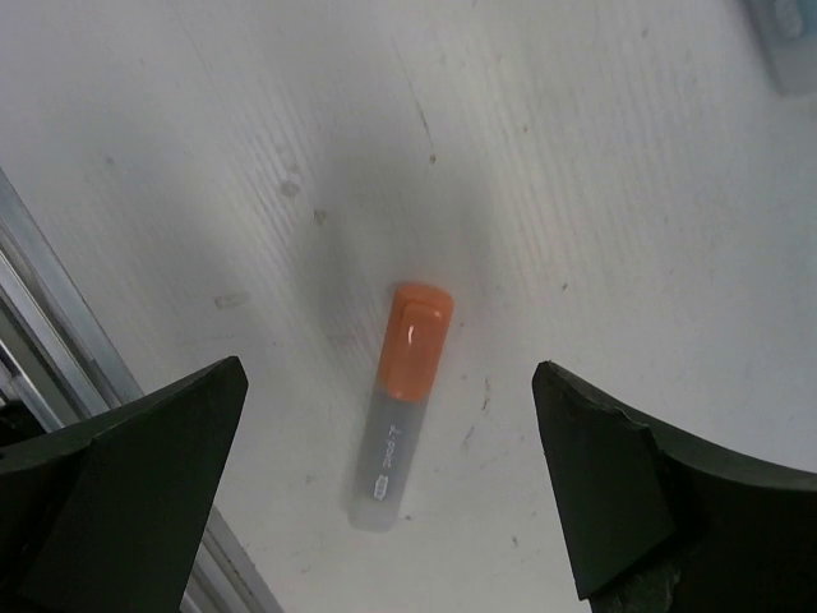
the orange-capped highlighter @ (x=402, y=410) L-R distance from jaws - 0.4 centimeters to the right
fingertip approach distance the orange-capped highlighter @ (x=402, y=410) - 1.7 centimeters
